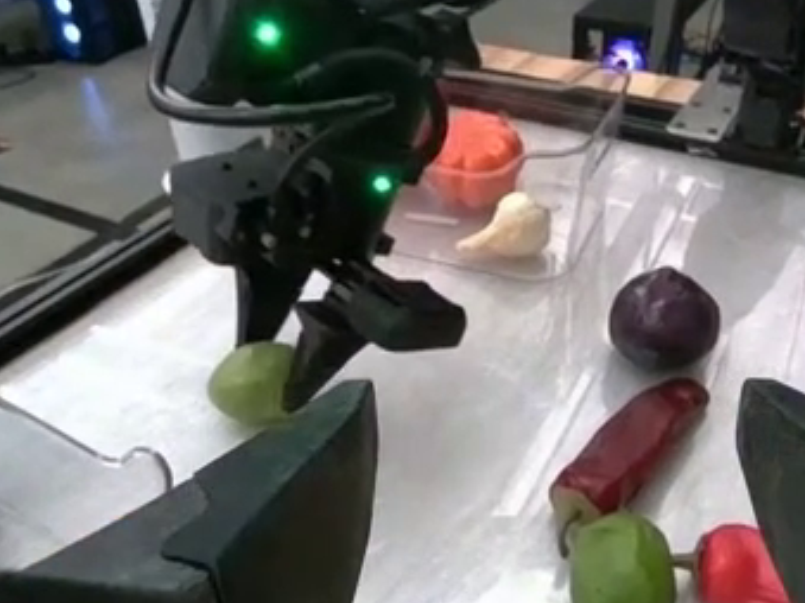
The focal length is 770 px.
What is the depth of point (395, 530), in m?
0.384
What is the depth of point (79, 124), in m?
2.959
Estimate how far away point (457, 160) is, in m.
0.591
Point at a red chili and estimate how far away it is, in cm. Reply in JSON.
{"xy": [599, 483], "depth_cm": 36.3}
